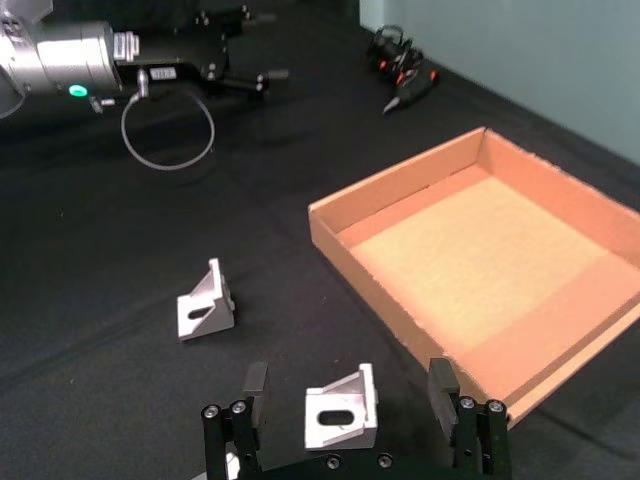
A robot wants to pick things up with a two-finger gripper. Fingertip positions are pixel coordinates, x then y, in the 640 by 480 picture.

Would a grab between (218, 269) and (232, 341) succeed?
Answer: Yes

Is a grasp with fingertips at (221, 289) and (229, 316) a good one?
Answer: No

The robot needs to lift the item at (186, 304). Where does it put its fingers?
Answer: [[204, 267], [223, 350]]

